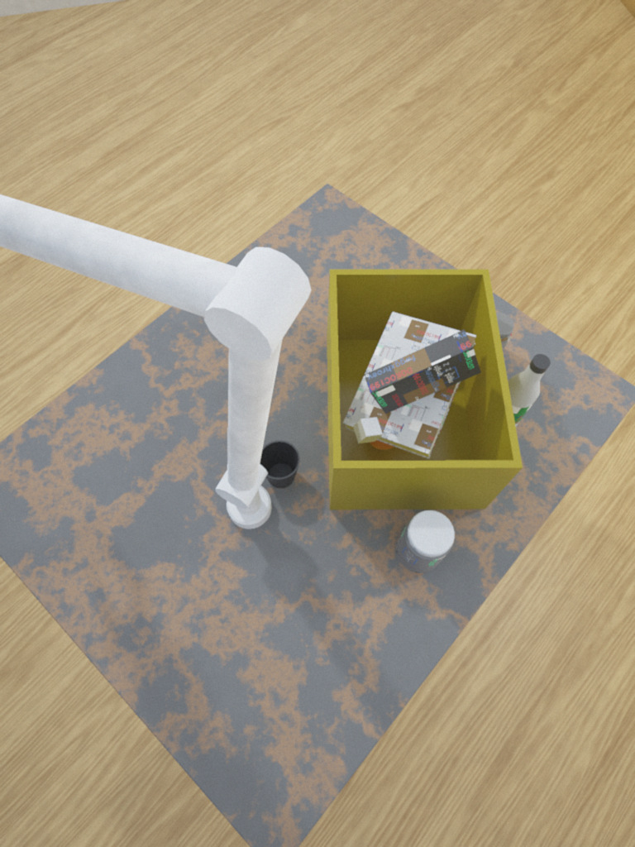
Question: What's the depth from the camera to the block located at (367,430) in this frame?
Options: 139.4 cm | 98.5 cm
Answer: 98.5 cm

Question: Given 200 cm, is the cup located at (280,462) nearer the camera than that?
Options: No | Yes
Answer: Yes

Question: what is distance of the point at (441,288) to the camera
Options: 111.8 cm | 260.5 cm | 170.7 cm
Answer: 111.8 cm

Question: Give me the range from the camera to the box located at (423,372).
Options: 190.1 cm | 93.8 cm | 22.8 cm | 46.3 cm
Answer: 93.8 cm

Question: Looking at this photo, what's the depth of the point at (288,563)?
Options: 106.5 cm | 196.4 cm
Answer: 106.5 cm

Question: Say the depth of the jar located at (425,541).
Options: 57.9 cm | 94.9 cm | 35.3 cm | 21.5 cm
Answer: 94.9 cm

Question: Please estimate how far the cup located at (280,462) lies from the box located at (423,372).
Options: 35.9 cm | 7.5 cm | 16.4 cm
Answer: 35.9 cm

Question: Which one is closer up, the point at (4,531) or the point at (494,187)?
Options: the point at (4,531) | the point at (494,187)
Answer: the point at (4,531)

